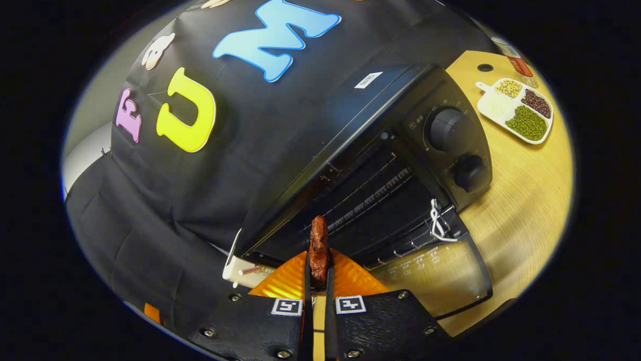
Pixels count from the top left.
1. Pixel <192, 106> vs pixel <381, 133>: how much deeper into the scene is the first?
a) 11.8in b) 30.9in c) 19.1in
a)
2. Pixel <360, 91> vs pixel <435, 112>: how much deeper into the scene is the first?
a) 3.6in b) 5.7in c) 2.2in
c)
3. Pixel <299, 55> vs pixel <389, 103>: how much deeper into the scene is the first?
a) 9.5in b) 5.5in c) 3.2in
a)
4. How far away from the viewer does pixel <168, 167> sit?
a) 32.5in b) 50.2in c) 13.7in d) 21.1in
d)
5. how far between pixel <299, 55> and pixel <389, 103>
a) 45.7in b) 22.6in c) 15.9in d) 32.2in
c)
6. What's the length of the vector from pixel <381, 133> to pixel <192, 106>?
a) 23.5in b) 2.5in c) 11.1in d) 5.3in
a)
